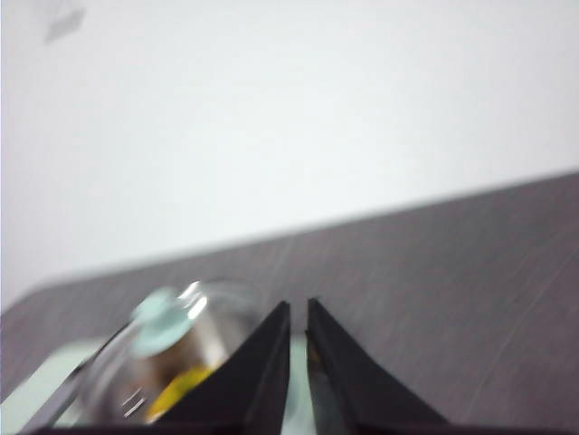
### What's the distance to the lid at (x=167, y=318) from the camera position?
Roughly 32.5 cm

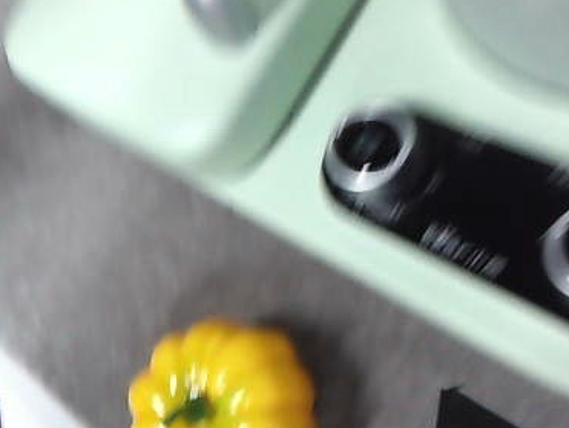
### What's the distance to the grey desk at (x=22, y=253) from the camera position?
Roughly 42.3 cm

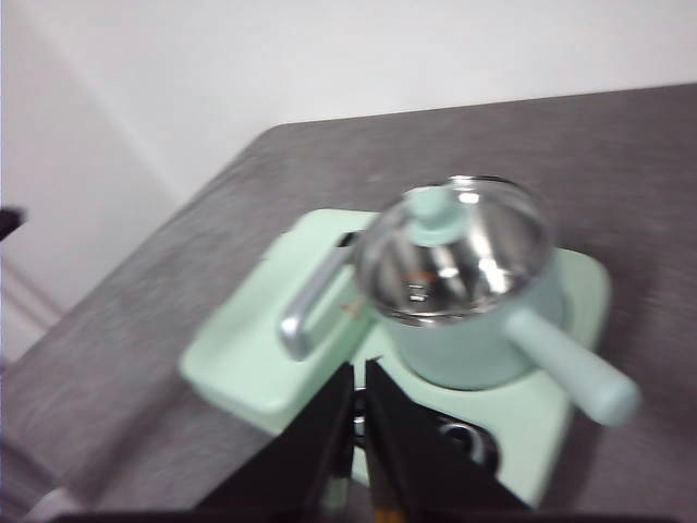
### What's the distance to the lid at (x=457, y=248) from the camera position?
Roughly 37.2 cm

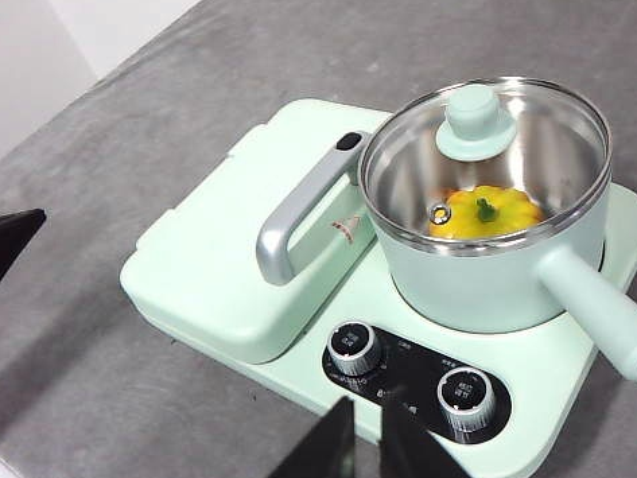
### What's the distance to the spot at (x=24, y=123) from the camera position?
Roughly 151.2 cm

